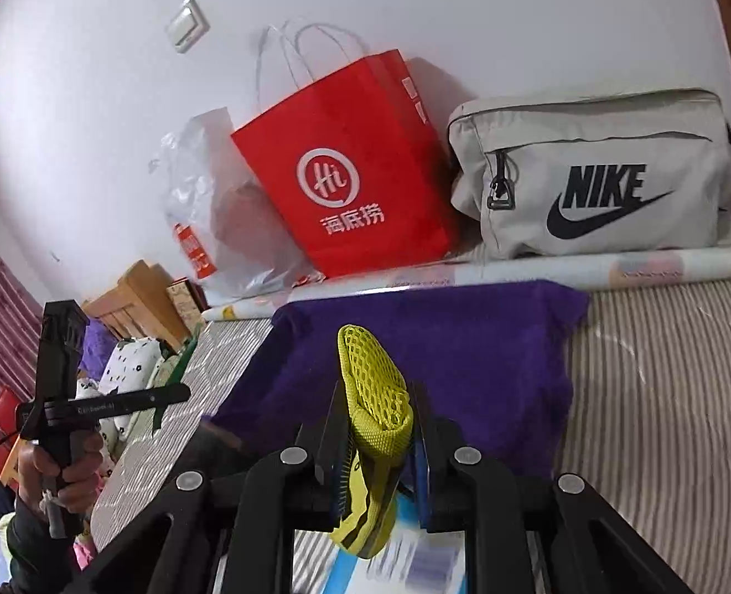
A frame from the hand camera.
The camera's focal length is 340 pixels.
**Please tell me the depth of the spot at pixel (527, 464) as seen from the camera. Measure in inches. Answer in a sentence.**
The z-distance from the camera to the spot at pixel (527, 464) is 7.3 in.

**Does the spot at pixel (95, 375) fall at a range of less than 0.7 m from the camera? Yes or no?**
no

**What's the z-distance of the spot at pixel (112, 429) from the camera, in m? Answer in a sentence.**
From the viewpoint of this photo, the spot at pixel (112, 429) is 0.964 m away.

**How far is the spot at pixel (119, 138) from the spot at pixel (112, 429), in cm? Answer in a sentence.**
The Euclidean distance from the spot at pixel (119, 138) to the spot at pixel (112, 429) measures 101.7 cm.

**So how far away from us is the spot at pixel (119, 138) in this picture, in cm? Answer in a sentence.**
In camera coordinates, the spot at pixel (119, 138) has a depth of 63.6 cm.

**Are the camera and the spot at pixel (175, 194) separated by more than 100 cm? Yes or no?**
no

